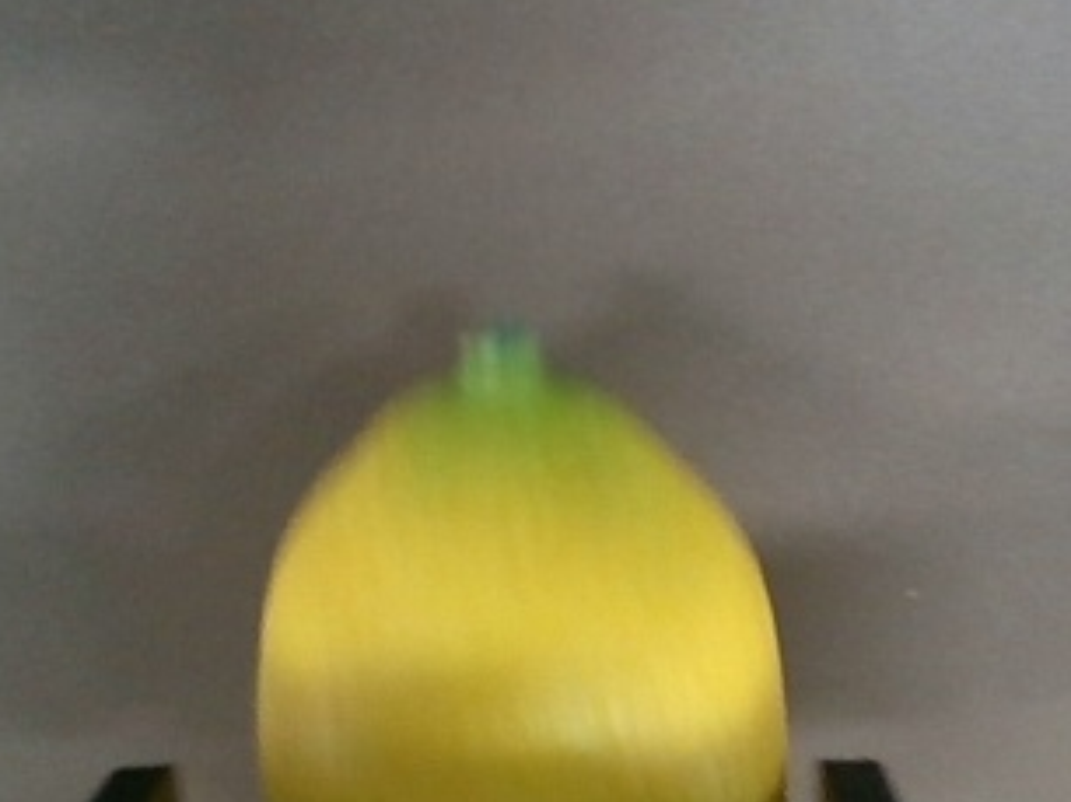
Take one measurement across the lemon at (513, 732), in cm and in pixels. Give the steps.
Actual size ≈ 5.3 cm
Edges: (260, 763), (781, 700)
Apparent size = √((781 − 260)² + (763 − 700)²) = 525 px
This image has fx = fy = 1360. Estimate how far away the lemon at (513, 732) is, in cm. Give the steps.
Distance = focal length × actual size / apparent size = 1360 × 5.3 / 525 = 13.7 cm
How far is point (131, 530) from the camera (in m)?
0.18
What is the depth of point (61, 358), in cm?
17.1
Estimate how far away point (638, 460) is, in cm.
14.9
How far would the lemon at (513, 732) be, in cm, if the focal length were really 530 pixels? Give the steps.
Distance = focal length × actual size / apparent size = 530 × 5.3 / 525 = 5.4 cm
